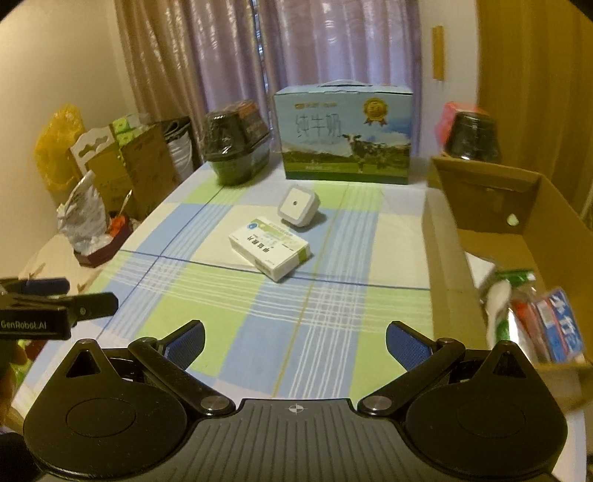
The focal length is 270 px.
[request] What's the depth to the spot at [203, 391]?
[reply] 6 cm
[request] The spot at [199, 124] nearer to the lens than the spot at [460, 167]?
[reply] no
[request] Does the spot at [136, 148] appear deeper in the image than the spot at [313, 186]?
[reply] yes
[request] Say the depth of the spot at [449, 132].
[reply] 43 cm
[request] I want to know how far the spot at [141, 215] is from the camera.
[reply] 114 cm
